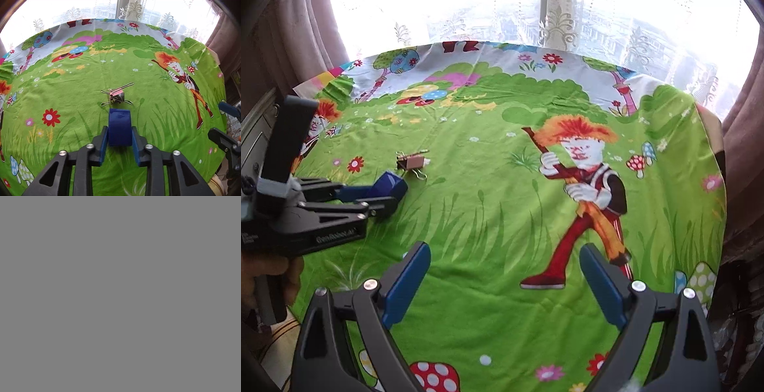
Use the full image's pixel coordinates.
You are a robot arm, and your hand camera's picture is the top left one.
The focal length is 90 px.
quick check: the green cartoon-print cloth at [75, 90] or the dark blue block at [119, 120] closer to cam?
The dark blue block, I think.
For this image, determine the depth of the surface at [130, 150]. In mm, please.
That's 119mm.
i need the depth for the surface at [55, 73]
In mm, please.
About 171mm.
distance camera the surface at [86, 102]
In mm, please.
Depth: 147mm.
